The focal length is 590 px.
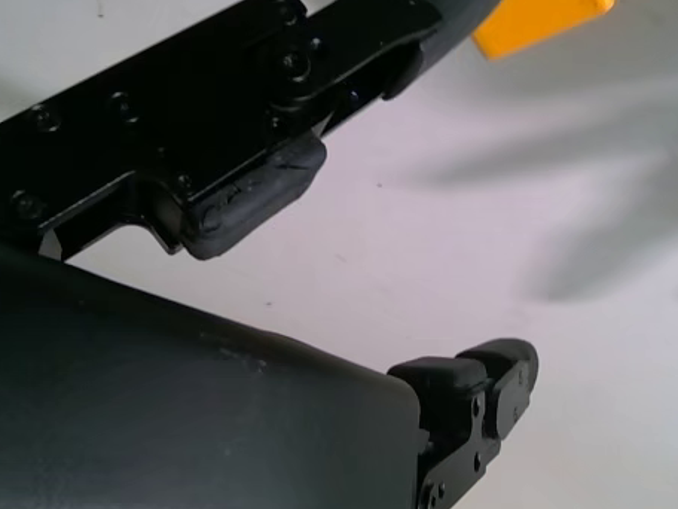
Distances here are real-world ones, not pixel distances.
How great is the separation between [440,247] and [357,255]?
63 millimetres

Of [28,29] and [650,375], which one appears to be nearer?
[28,29]

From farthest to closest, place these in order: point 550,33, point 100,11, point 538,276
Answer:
point 538,276
point 100,11
point 550,33

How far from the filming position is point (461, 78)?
0.28m

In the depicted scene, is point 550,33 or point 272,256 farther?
point 272,256

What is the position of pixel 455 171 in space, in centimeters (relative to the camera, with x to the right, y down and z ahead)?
(6.8, -4.8, 33.7)

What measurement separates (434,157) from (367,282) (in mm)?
154

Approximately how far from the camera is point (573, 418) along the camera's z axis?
593 millimetres

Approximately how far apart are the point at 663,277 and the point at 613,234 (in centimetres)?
5.7

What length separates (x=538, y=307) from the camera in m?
0.44

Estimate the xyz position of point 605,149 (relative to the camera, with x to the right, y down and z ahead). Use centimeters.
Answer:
(13.9, -5.4, 29.5)

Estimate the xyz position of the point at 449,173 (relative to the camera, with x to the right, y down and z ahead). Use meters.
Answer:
(0.065, -0.048, 0.340)

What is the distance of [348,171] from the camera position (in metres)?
0.36

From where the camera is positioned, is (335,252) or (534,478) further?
(534,478)

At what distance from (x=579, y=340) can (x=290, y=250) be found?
244 mm

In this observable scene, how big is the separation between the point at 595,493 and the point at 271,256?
0.44 meters

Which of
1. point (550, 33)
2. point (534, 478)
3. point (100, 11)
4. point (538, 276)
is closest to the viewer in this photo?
point (550, 33)

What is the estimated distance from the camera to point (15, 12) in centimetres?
31.2

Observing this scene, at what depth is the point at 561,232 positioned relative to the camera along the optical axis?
1.190 feet

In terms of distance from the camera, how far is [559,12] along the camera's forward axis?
17.8 centimetres

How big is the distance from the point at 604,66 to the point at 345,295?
0.935ft

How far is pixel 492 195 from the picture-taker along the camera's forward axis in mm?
348

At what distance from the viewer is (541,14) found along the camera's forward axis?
0.593ft
